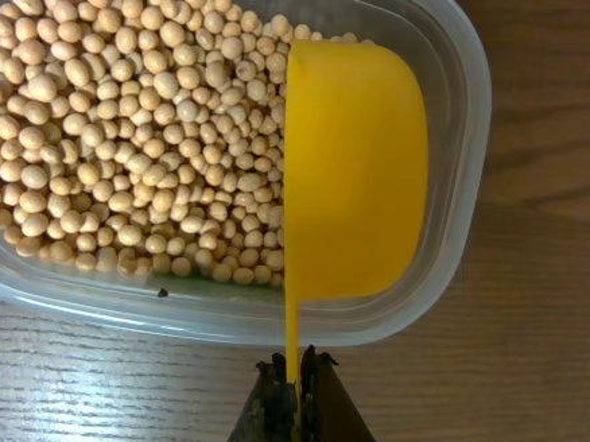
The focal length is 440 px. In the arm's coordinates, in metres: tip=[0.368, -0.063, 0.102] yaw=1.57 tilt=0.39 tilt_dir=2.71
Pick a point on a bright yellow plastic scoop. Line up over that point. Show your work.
Bright yellow plastic scoop: pixel (356, 113)
Where the gripper would land: (262, 346)
Error right in the image ≈ 0.016 m
Error up in the image ≈ 0.062 m
Image right, in the arm's axes = (cos(yaw), sin(yaw)) = (cos(1.57), sin(1.57)) = (0.001, 1.000)
Image up, in the arm's axes = (-sin(yaw), cos(yaw)) = (-1.000, 0.001)
Move = error right × image right + error up × image up = 0.016 × (0.001, 1.000) + 0.062 × (-1.000, 0.001) = (-0.062, 0.016) m
Target = tip + move = (0.368, -0.063) + (-0.062, 0.016) = (0.306, -0.047) m
Distance to move = √((-0.062)² + 0.016²) = 0.064 m
Lined up before the move (within 0.02 m)? 0.064 ≥ 0.02, so no
